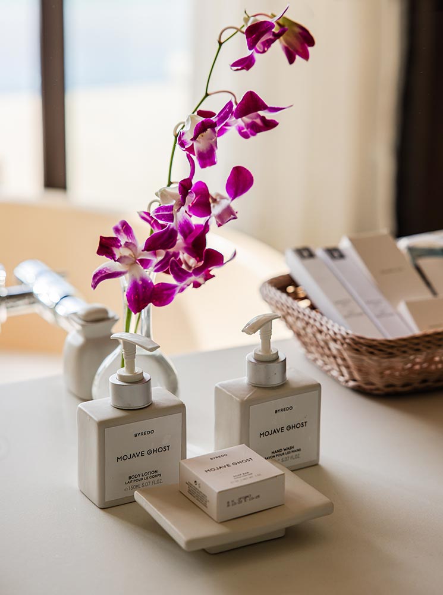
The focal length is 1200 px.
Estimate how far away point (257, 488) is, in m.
0.841
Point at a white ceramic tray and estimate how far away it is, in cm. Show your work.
Location: (235, 529)
Endpoints: (156, 520), (333, 509)
Span in the image = sqrt((333 - 156)**2 + (520 - 509)**2) = 177 px
Actual span ~ 12.5 cm
Depth = focal length * actual span / span in the image = 1200 * 12.5 / 177 = 84.7 cm
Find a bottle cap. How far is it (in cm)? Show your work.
Location: (131, 375)
Endpoints: (129, 409), (134, 332)
Span in the image = sqrt((134 - 129)**2 + (409 - 332)**2) = 77 px
Actual span ~ 5.6 cm
Depth = focal length * actual span / span in the image = 1200 * 5.6 / 77 = 87.3 cm
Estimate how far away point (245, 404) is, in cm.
91.4
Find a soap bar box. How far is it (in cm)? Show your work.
Location: (232, 482)
Endpoints: (179, 479), (284, 486)
Span in the image = sqrt((284 - 179)**2 + (486 - 479)**2) = 105 px
Actual span ~ 7.4 cm
Depth = focal length * actual span / span in the image = 1200 * 7.4 / 105 = 84.6 cm
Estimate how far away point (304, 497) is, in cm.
86.9
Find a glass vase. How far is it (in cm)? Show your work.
Location: (142, 357)
Endpoints: (107, 395), (149, 304)
Span in the image = sqrt((149 - 107)**2 + (395 - 304)**2) = 100 px
Actual span ~ 8.5 cm
Depth = focal length * actual span / span in the image = 1200 * 8.5 / 100 = 102.0 cm
